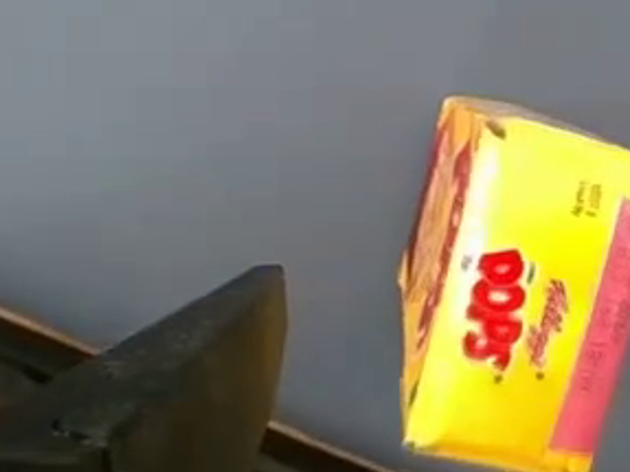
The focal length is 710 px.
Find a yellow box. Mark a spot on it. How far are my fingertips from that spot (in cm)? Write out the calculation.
Where the fingertips would meet: at (489, 295), depth ≈ 11.0 cm
Yellow box: at (527, 297), depth ≈ 13.9 cm
Ahead = object depth − fingertip depth = 13.9 − 11.0 = 2.9 cm
Right of the fingertips ≈ 1.0 cm
Down from the fingertips ≈ 0.6 cm
Straight-line distance = √(ahead² + right² + down²) = √(2.9² + 1.0² + 0.6²) = 3.1 cm
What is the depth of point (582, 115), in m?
0.264
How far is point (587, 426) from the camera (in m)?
0.143
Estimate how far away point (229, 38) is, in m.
0.252
